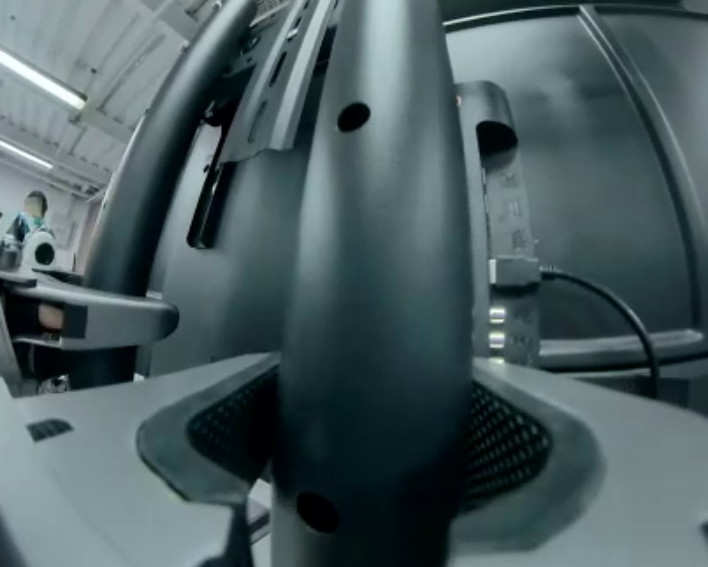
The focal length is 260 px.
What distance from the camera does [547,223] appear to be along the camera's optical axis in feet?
0.47

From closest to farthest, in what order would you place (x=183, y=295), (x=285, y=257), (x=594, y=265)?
(x=594, y=265) → (x=285, y=257) → (x=183, y=295)

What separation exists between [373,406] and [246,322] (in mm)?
156

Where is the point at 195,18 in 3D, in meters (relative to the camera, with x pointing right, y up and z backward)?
(-1.099, 1.721, -1.074)

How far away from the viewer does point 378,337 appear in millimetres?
76

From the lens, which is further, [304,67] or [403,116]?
[304,67]

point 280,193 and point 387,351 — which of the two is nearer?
point 387,351

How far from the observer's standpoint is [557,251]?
0.14 meters

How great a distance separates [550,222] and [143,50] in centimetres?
275.6

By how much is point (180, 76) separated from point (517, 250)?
0.31m

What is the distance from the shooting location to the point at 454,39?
194 millimetres

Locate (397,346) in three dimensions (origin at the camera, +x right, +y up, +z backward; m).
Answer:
(0.012, -0.018, -0.075)

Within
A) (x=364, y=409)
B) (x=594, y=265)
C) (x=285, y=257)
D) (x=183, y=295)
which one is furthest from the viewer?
(x=183, y=295)

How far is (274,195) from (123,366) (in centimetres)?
17.8

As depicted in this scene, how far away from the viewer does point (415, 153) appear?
0.264ft

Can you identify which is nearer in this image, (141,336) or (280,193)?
(141,336)

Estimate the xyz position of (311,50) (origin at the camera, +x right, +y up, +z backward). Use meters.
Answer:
(-0.032, 0.170, -0.148)

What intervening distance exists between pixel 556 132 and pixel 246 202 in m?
0.27

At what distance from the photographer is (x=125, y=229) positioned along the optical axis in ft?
0.51

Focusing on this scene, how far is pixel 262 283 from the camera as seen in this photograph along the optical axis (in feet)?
0.66

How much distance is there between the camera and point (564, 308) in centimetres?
13.4

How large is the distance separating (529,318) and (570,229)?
0.208ft

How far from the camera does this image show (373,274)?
0.08 metres
